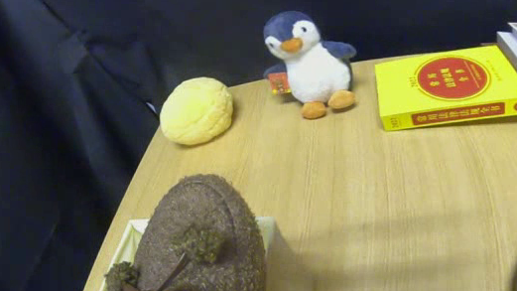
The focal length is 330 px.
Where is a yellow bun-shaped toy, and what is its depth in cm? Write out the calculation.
Pixel: (196, 113)
Edge pixels: (160, 111), (232, 111)
Size in the image = 232 − 160 = 72 px
True size ≈ 15.0 cm
Depth = focal length × true size ÷ size in the image = 330 × 15.0 ÷ 72 = 68.8 cm
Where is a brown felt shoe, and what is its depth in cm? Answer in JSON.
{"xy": [192, 284], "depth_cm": 14.2}
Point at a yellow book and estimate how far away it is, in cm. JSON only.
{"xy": [456, 85], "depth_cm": 40.4}
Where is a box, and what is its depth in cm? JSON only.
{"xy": [289, 284], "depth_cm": 29.9}
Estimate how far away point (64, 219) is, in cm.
97.2
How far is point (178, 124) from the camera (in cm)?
64.4
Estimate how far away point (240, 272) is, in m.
0.149
